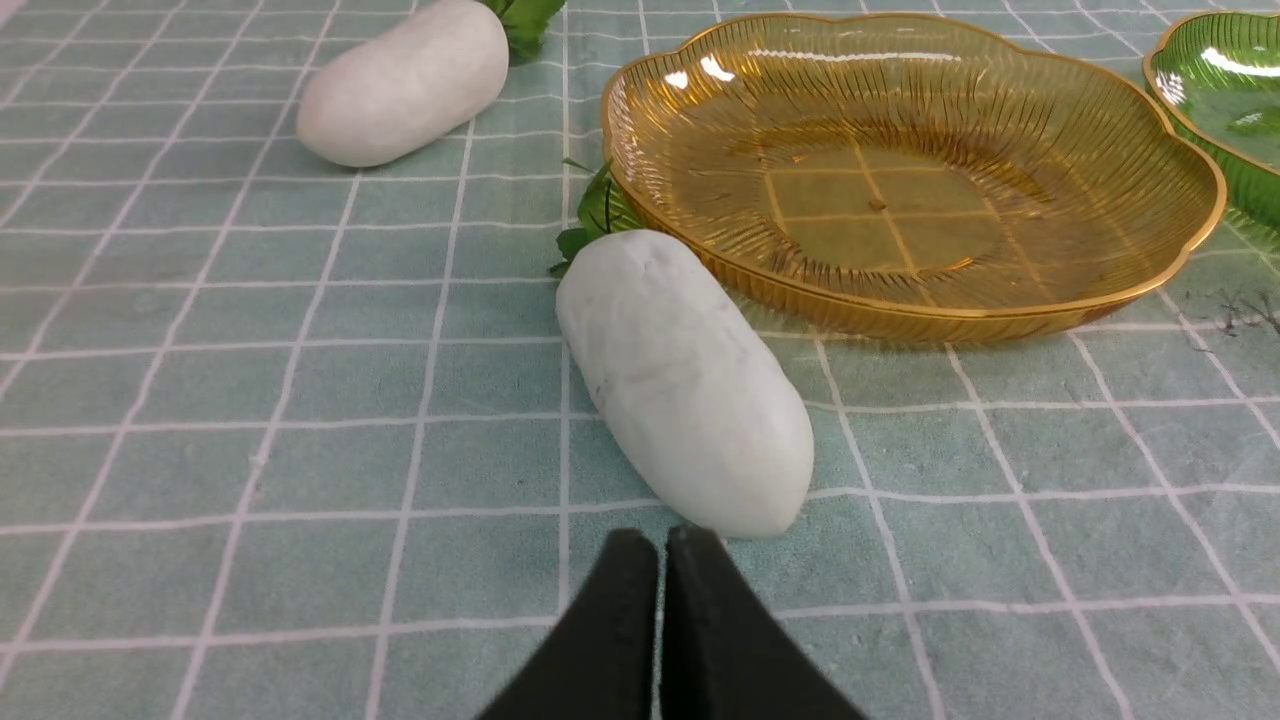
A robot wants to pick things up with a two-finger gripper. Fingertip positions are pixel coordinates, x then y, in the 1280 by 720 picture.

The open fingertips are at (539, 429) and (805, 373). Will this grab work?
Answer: Yes

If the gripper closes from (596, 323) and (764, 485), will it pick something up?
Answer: No

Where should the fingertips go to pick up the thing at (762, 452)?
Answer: [[538, 434], [795, 362]]

